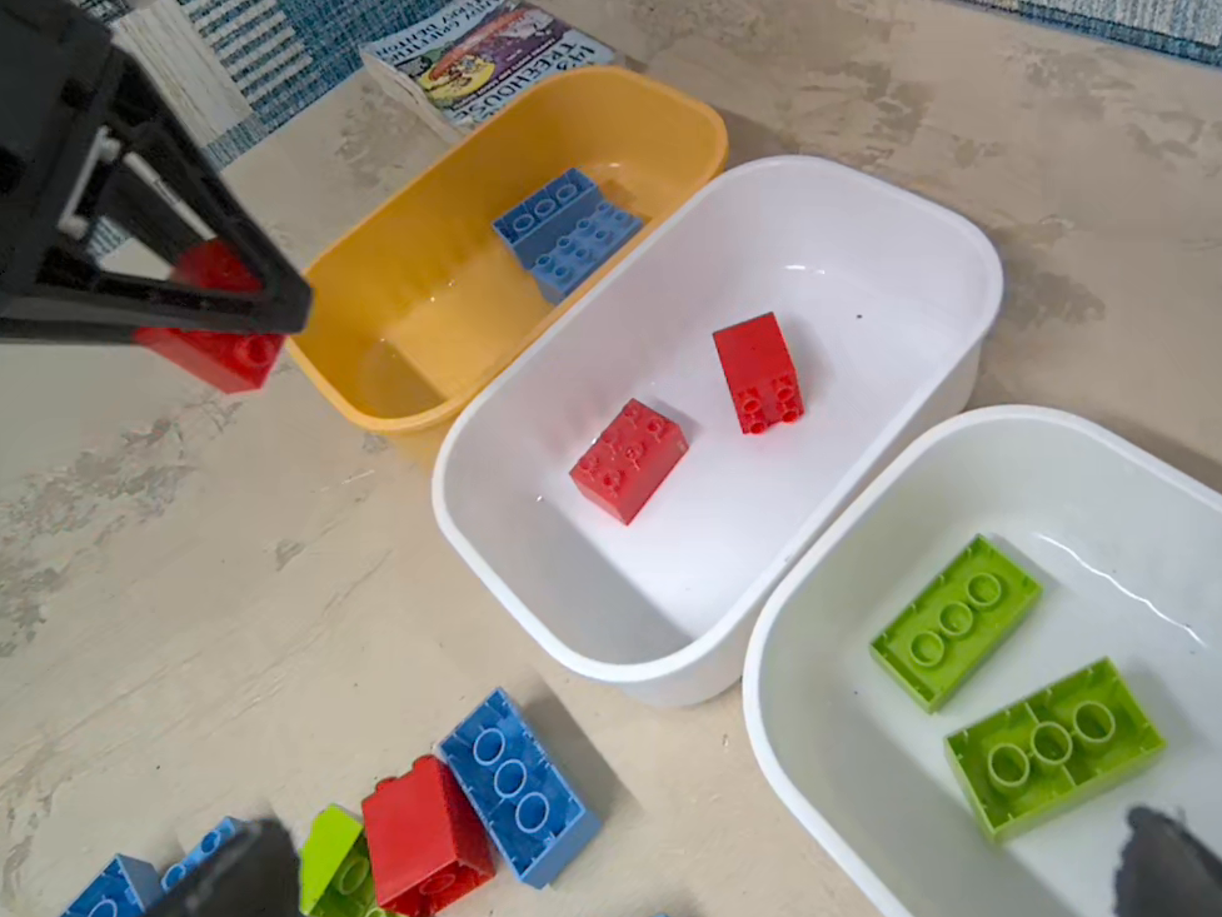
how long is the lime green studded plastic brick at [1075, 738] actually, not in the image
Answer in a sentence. It's 6.6 cm long.
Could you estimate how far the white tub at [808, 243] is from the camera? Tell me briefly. Maybe 45.0 cm.
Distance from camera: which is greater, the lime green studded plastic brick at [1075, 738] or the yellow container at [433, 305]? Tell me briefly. the yellow container
